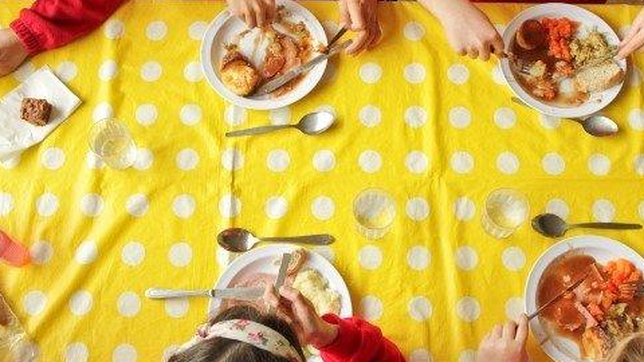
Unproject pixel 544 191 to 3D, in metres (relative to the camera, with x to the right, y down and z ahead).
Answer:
(0.48, 0.02, 1.41)

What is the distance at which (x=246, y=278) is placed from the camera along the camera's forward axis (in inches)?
52.9

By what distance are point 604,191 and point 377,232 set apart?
51cm

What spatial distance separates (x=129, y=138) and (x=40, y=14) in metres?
0.37

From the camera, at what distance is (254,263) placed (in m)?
1.35

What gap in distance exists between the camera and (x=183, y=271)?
135cm

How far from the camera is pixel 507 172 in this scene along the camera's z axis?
1.42 m

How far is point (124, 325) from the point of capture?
1313 mm

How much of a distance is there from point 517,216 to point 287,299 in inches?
20.7

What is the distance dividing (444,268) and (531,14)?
671mm

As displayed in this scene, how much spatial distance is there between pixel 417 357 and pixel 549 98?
2.18 feet

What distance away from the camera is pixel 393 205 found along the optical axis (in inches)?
54.9

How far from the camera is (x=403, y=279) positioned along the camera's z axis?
1346mm

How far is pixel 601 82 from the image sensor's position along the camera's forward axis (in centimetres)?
149

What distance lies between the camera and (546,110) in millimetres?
1457

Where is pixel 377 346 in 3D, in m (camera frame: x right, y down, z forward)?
(0.11, 0.31, 1.23)

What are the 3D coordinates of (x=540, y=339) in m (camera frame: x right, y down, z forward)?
(0.44, 0.32, 1.31)

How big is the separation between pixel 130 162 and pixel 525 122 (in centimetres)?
89
